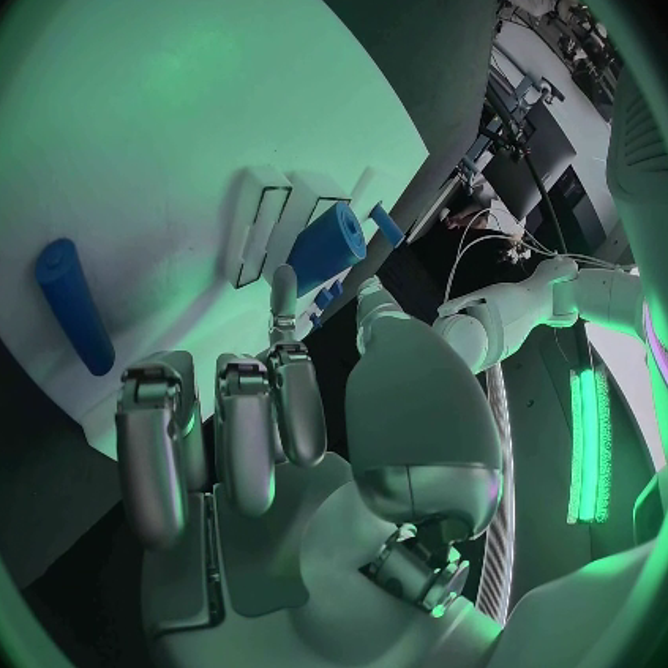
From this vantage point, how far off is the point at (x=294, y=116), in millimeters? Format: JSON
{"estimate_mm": 75}
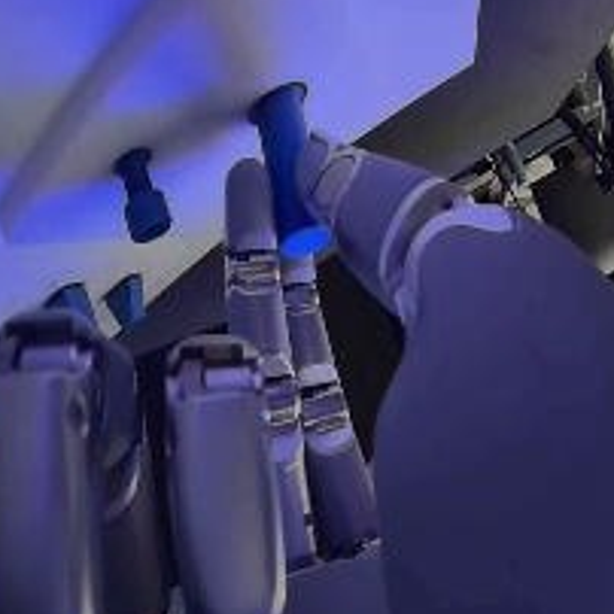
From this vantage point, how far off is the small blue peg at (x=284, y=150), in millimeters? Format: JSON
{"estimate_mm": 124}
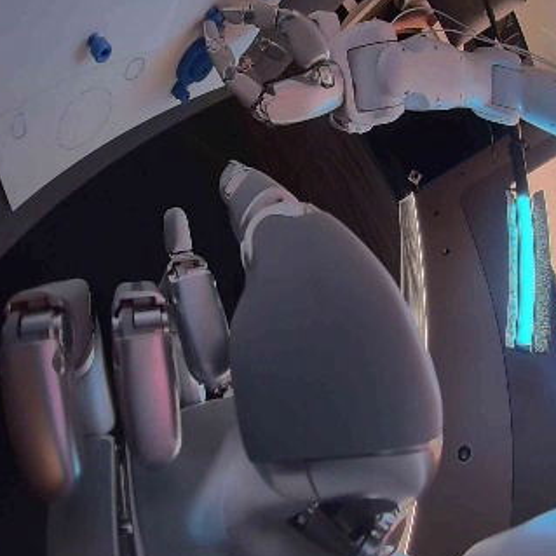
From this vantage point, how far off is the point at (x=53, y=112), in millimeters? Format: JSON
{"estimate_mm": 108}
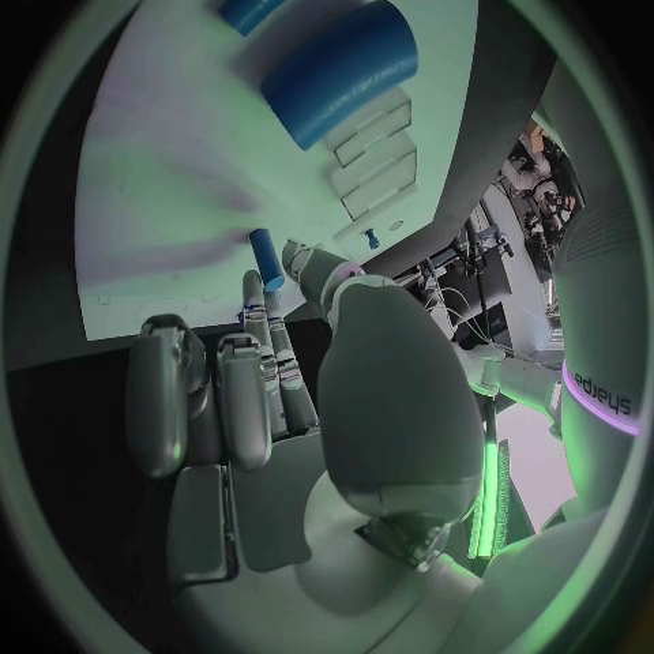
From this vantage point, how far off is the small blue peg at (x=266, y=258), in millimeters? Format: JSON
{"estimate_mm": 127}
